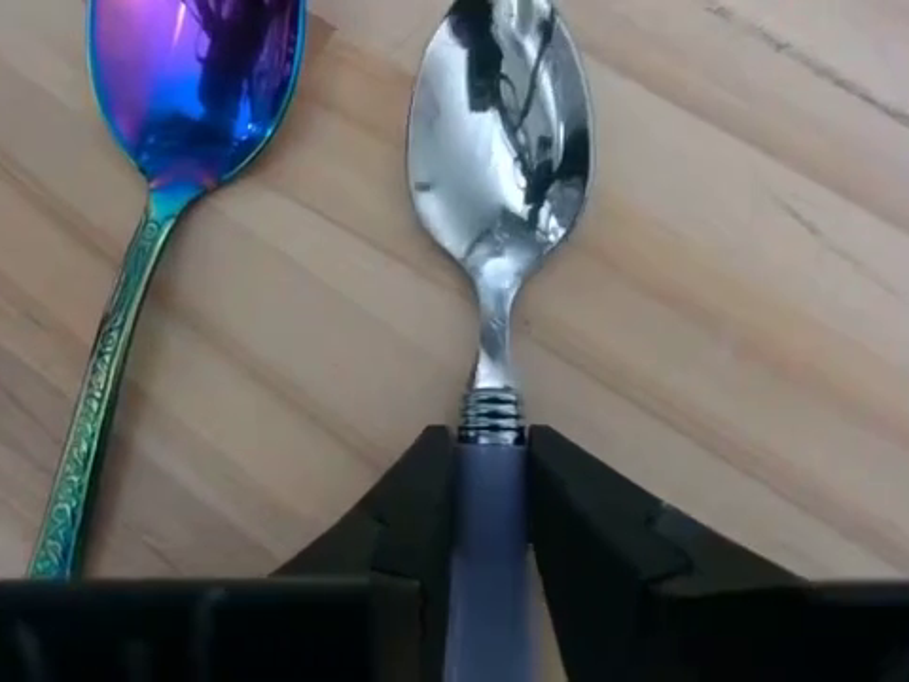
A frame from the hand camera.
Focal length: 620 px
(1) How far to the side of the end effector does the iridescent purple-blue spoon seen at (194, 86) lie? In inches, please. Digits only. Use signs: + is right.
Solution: -2.1
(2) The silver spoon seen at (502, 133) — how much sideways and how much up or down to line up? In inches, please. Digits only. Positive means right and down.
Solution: [+0.0, -2.1]
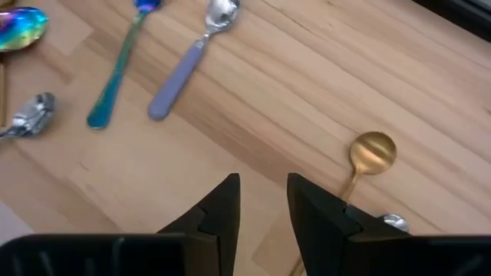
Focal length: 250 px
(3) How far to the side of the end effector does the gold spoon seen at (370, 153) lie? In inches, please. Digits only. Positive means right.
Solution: +4.1
